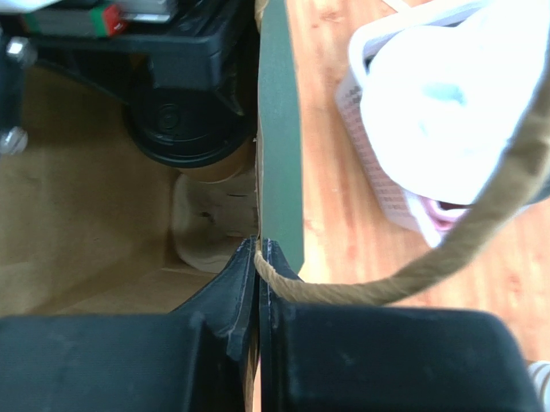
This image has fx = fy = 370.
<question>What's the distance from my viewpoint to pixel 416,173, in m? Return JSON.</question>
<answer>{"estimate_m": 0.357}</answer>
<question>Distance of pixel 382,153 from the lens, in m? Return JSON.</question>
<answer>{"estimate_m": 0.362}</answer>
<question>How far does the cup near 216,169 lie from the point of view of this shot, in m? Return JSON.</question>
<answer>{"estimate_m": 0.250}</answer>
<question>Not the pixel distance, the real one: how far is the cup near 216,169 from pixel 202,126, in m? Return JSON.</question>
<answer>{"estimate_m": 0.038}</answer>
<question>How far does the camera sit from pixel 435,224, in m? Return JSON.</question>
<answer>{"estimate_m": 0.405}</answer>
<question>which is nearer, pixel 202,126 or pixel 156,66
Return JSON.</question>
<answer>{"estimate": "pixel 156,66"}</answer>
